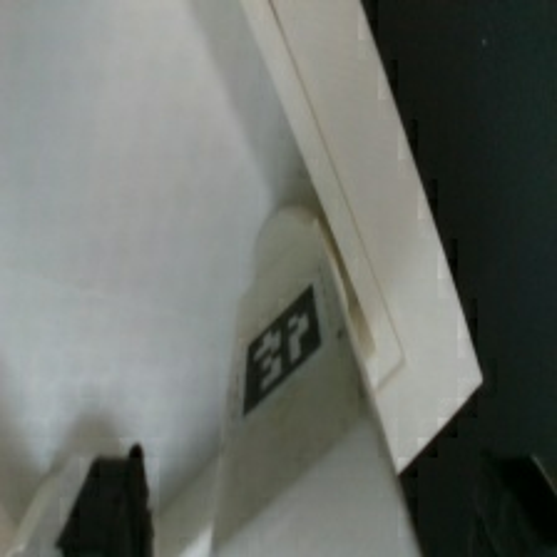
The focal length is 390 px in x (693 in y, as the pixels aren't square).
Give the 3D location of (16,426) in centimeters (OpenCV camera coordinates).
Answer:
(-10.8, 3.5, 15.9)

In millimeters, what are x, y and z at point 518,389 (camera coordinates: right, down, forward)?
(102, 28, 171)

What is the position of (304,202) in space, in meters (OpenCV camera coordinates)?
(0.008, -0.015, 0.148)

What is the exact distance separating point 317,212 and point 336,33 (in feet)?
0.145

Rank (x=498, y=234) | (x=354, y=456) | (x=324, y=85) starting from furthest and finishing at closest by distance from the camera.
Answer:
(x=498, y=234)
(x=324, y=85)
(x=354, y=456)

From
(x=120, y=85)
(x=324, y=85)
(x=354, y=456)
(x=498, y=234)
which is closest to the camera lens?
(x=354, y=456)

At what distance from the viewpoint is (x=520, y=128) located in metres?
0.149

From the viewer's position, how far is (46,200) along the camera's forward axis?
143mm

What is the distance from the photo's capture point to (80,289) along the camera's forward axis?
0.493ft

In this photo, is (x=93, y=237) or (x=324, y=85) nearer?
(x=324, y=85)

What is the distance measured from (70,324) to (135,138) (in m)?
0.050

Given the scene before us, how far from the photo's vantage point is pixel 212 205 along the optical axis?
147mm

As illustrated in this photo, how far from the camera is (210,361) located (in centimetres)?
15.9

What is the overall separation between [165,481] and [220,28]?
10.6 centimetres

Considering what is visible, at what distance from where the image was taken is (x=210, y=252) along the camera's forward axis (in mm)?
150

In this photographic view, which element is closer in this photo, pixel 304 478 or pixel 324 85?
pixel 304 478

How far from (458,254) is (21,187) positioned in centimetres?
16.6

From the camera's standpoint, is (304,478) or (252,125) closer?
(304,478)

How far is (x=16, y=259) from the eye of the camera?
14.7cm

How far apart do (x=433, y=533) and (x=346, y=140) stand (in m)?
0.121

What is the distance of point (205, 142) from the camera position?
0.142m

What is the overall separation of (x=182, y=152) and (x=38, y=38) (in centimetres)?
5.1

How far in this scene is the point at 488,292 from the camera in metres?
0.161
